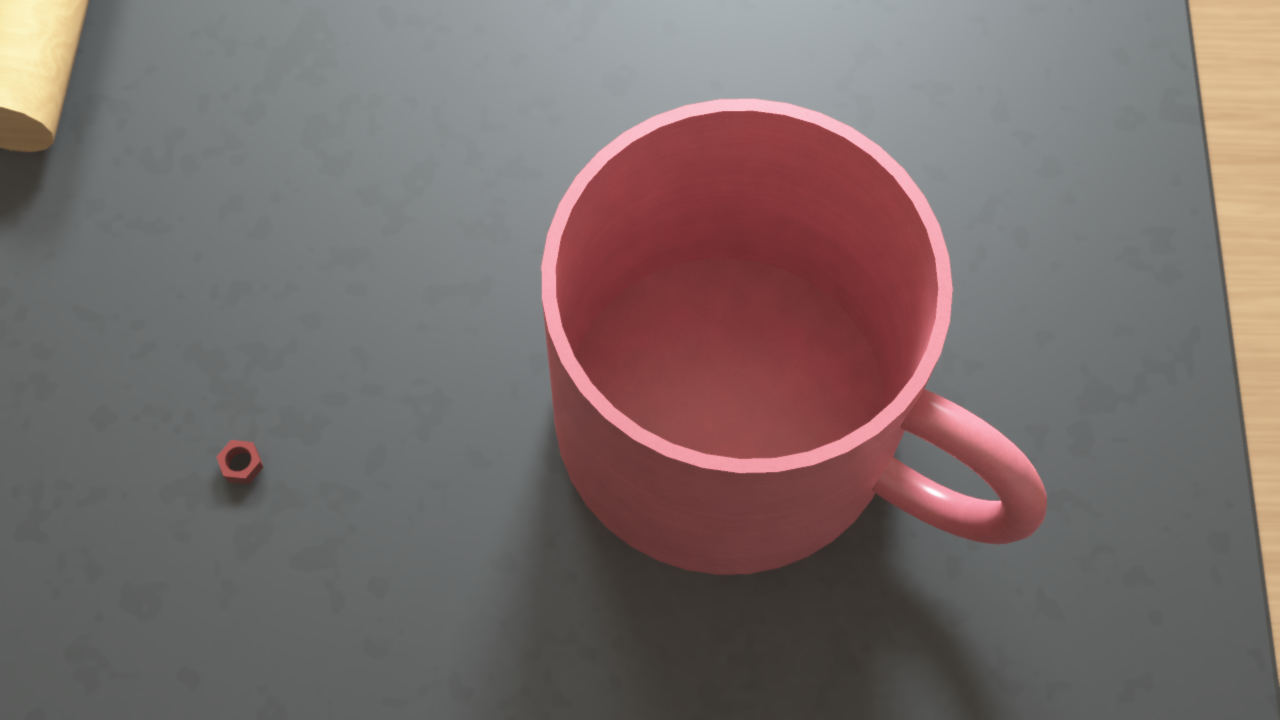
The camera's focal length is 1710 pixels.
The mug — how wide is it in reality (centimeters)? Roughly is fine.
around 9 cm
